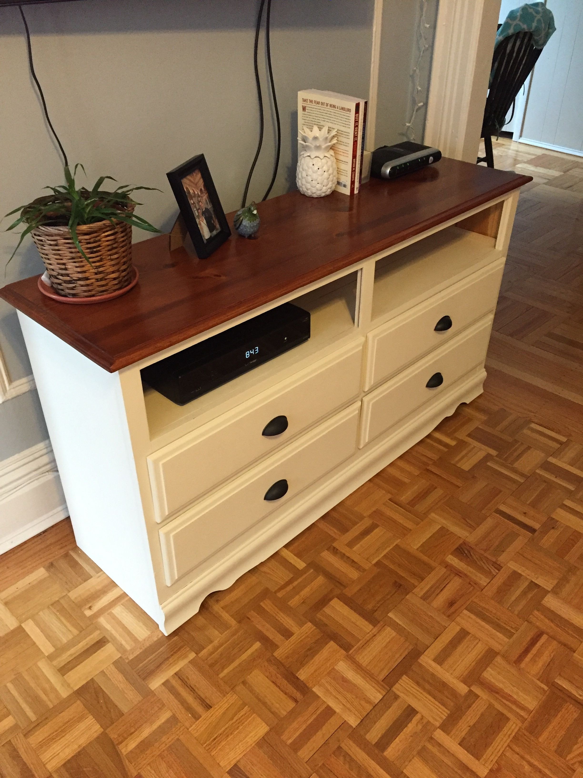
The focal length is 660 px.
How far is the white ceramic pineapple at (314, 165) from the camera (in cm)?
162.6
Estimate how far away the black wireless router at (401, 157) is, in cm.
181.8
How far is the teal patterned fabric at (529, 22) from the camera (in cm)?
314.5
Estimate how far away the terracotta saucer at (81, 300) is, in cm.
118.8
